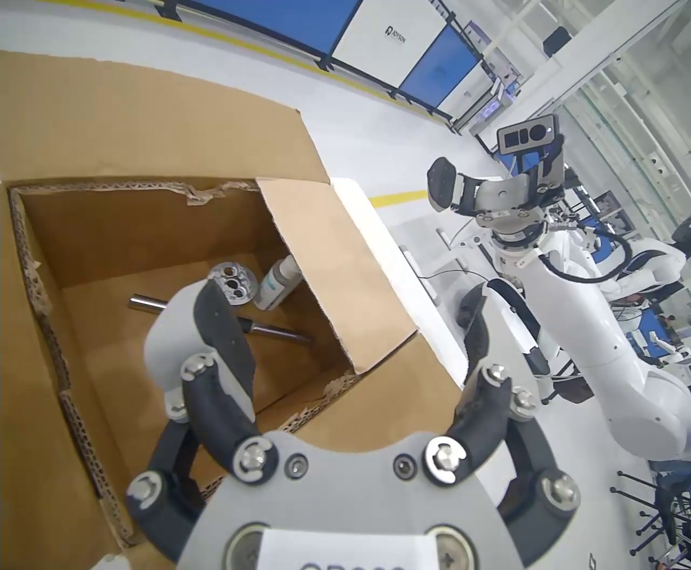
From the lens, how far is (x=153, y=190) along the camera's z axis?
0.692ft

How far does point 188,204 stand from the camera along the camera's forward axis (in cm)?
23.5

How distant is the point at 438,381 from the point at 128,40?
82.40 inches

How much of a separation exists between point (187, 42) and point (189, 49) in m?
0.081

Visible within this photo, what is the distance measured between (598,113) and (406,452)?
9.647 meters

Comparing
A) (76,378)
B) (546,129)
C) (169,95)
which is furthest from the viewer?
(546,129)

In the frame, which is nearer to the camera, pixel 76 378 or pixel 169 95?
pixel 76 378

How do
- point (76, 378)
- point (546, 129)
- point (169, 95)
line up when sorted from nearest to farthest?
point (76, 378), point (169, 95), point (546, 129)

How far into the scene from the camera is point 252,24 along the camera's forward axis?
183.1 centimetres

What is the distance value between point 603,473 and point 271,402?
355.3cm

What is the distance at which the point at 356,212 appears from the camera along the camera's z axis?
2.129 ft

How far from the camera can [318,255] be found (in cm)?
28.2

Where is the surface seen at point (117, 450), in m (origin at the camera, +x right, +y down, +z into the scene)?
(-0.220, 0.155, 0.224)

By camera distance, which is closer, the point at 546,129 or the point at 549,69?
the point at 546,129

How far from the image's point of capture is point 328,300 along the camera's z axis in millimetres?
262

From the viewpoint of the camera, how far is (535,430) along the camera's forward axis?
7.7cm

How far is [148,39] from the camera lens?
4.216 ft

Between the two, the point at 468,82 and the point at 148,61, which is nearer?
the point at 148,61

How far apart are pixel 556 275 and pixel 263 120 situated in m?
0.435

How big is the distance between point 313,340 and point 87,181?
1.011 ft

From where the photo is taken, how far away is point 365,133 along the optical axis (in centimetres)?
244.5

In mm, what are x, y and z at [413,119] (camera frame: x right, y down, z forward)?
(865, -2349, 3571)

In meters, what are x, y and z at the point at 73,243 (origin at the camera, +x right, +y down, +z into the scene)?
(-0.245, -0.037, 0.212)
